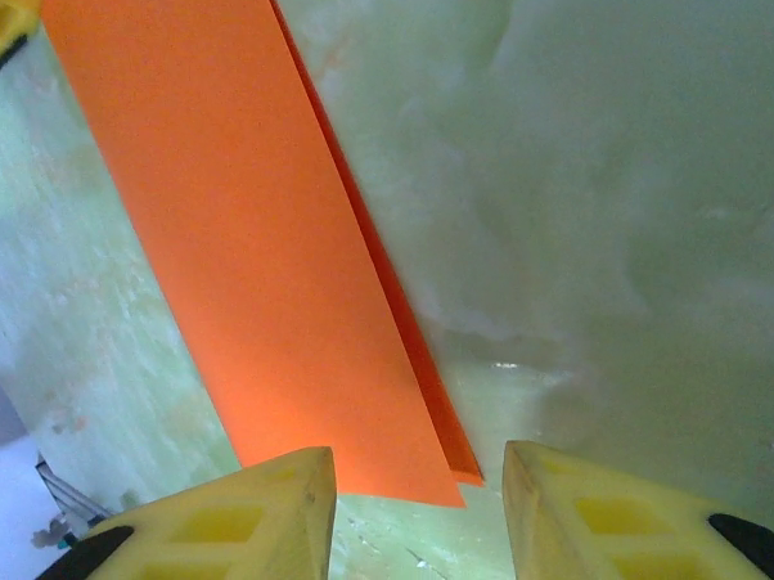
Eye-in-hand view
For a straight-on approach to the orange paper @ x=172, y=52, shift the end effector 5.9 cm to the left and 7.0 cm up.
